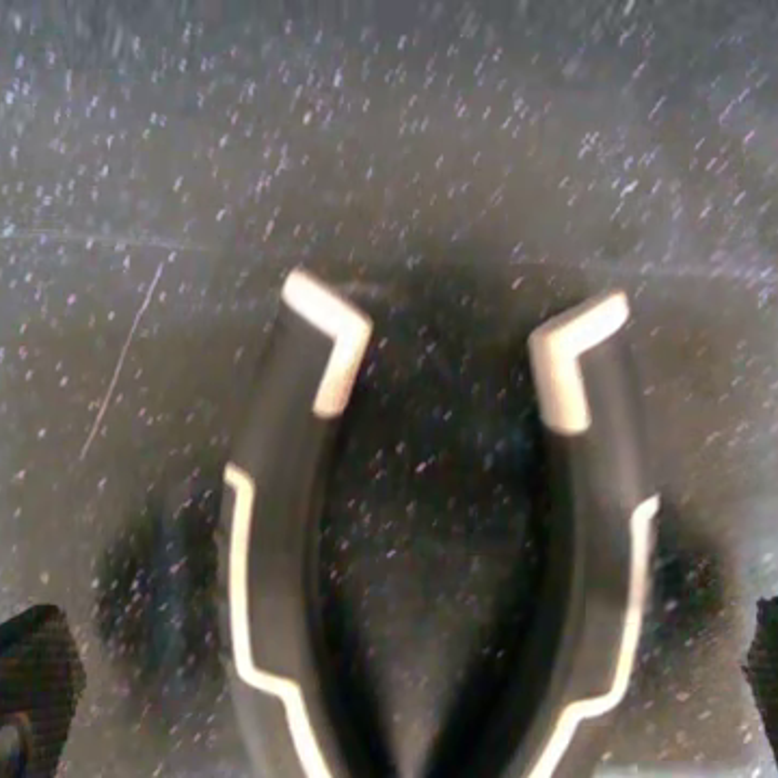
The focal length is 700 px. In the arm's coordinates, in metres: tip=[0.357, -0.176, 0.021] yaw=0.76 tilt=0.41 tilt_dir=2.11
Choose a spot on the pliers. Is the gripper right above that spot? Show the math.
Pliers: at (279, 519)
Spot straight below the gripper: (397, 626)
Offset right in the image ≈ -0.015 m
Offset up in the image ≈ 0.020 m
Image right, in the arm's axes = (cos(yaw), sin(yaw)) = (cos(0.76), sin(0.76)) = (0.725, 0.689)
Image up, in the arm's axes = (-sin(yaw), cos(yaw)) = (-0.689, 0.725)
Move = offset right · image right + offset up · image up = -0.015 · (0.725, 0.689) + 0.020 · (-0.689, 0.725) = (-0.025, 0.004) m
New position = tip + move = (0.357, -0.176) + (-0.025, 0.004) = (0.332, -0.172) m
Distance to move = √((-0.025)² + 0.004²) = 0.025 m
Lined up (within 0.02 m)? 0.025 ≥ 0.02, so no
